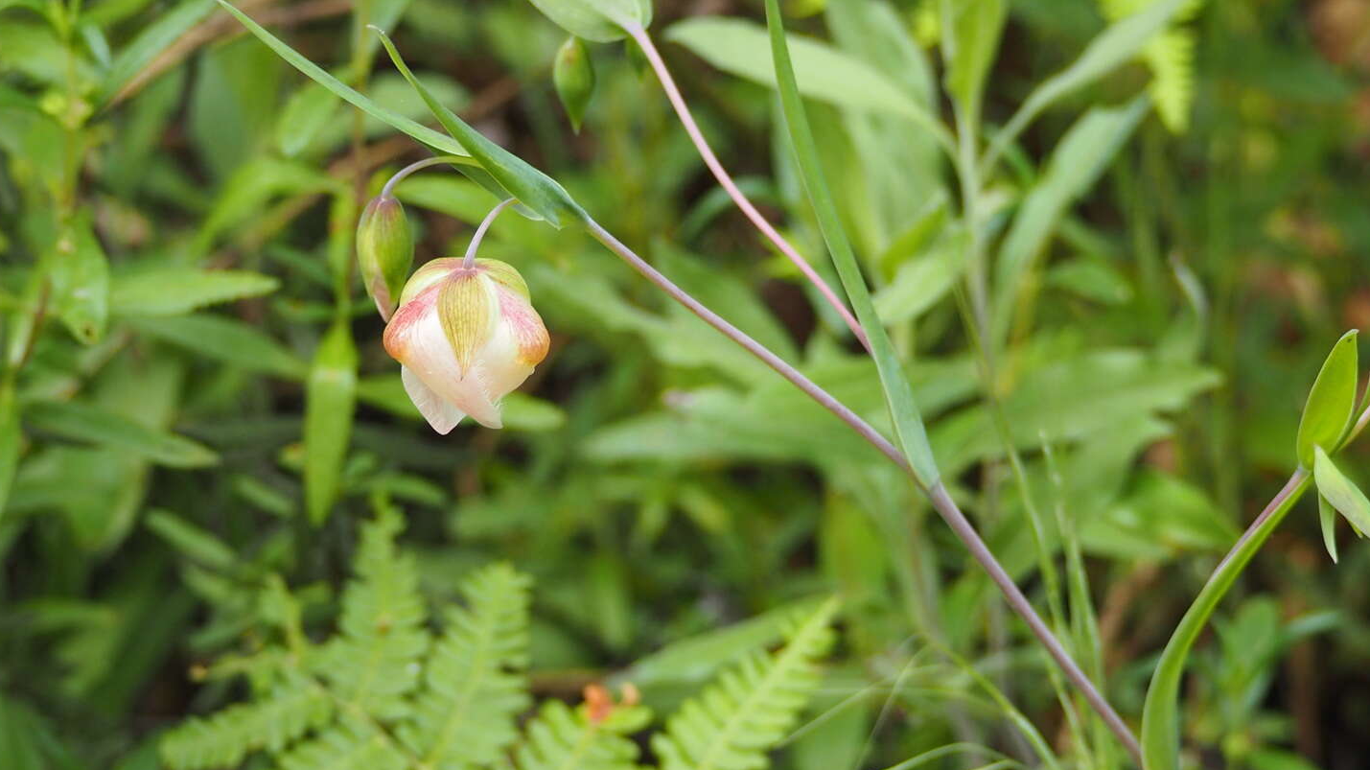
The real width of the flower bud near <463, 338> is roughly 0.024 meters.
